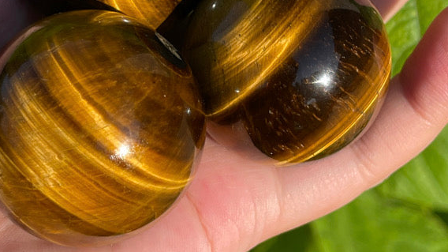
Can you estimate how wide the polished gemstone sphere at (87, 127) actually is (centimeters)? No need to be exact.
Approximately 5 centimetres.
